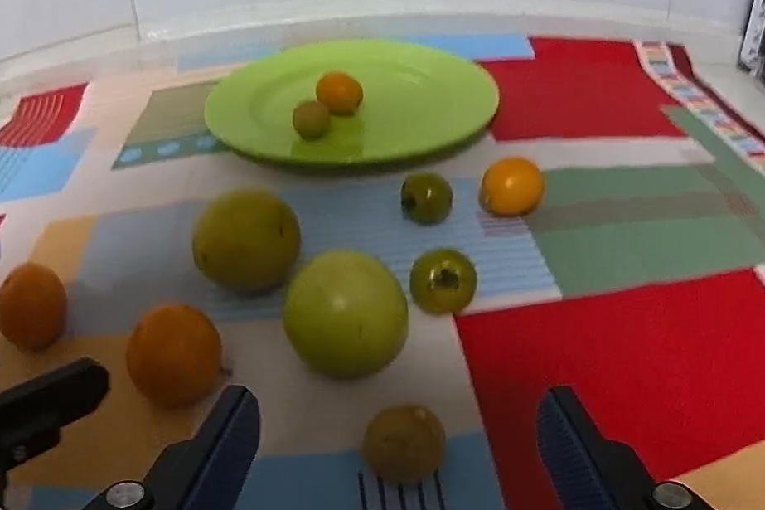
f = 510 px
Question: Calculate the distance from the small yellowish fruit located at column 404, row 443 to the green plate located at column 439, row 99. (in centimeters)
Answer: 28.4 cm

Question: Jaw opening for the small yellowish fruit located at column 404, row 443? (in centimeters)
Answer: 2.8 cm

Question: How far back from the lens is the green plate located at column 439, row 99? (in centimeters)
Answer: 37.5 cm

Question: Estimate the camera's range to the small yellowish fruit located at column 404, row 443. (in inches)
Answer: 6.1 in

